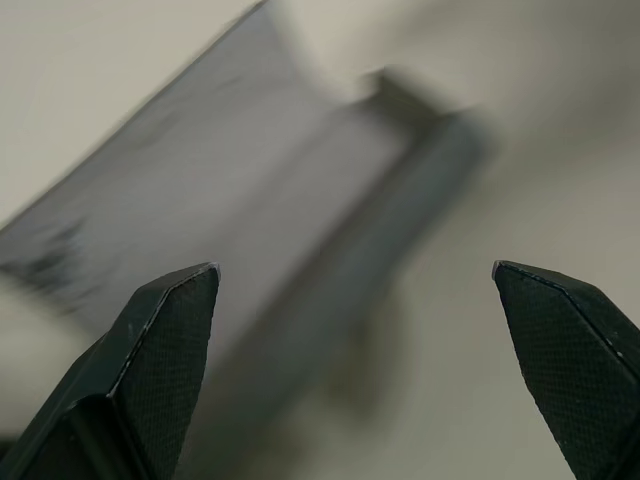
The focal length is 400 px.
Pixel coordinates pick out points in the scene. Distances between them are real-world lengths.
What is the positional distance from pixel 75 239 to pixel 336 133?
12.1cm

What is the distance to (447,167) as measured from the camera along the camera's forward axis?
0.477 ft

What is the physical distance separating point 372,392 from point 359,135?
11.0cm

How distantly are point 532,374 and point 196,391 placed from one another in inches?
2.83

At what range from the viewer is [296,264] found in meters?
0.158

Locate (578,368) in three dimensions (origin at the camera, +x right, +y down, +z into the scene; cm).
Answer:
(4.5, 2.2, 6.9)

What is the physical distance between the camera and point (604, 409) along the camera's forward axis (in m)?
0.062

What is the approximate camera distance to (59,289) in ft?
0.522

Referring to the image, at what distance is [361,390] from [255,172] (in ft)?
0.341

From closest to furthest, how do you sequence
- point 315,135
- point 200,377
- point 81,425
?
point 81,425, point 200,377, point 315,135

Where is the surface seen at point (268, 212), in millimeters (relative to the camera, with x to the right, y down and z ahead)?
(-23, -13, 172)

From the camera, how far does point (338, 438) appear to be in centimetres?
13.1

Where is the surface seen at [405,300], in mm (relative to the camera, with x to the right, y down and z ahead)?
(31, 22, 147)

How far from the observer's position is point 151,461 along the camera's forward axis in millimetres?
62

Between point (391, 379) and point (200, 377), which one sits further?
point (391, 379)

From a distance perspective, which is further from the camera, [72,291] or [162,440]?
[72,291]

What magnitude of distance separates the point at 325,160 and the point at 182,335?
0.119m

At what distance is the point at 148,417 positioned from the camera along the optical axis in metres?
0.062

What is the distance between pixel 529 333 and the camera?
8.6 centimetres

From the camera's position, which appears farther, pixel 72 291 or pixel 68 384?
pixel 72 291

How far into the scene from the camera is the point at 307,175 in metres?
0.177

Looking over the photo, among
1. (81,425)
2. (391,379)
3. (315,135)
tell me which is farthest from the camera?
(315,135)
